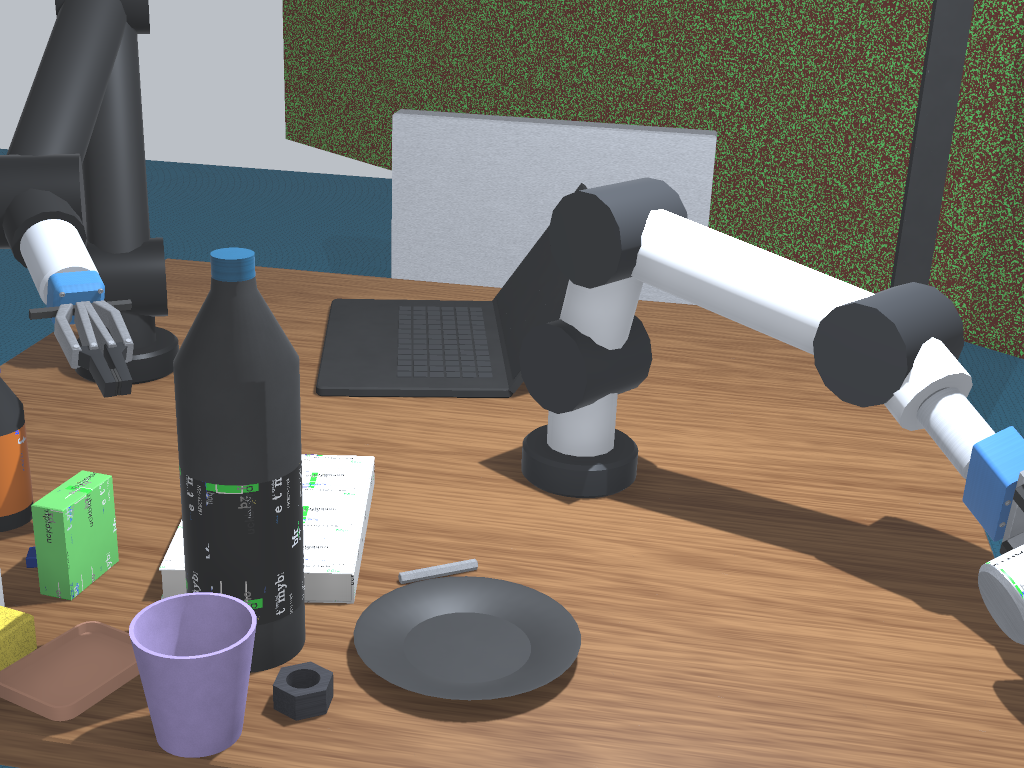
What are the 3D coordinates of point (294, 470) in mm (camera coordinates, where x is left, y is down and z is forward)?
(157, 63, 944)

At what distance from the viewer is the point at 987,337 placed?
380.5 cm

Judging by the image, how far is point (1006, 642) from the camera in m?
1.054

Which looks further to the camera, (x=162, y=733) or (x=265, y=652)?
(x=265, y=652)

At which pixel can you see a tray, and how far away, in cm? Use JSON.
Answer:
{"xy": [71, 671], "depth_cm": 96.1}

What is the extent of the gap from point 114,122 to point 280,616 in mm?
724

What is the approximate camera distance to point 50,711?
0.909 m

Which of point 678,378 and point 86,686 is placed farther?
point 678,378

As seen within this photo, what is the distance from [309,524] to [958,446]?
1.784 ft

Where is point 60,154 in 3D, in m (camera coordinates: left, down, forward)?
(0.444, -0.226, 1.285)

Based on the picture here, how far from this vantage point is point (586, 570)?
113.7 centimetres

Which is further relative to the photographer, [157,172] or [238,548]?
[157,172]

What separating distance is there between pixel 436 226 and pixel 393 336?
4.219ft

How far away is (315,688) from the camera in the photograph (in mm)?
924

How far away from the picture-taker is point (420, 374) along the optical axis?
1527 millimetres

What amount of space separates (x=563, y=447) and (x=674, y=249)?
24.0cm

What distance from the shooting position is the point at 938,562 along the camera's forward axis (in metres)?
1.176

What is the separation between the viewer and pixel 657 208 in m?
1.181
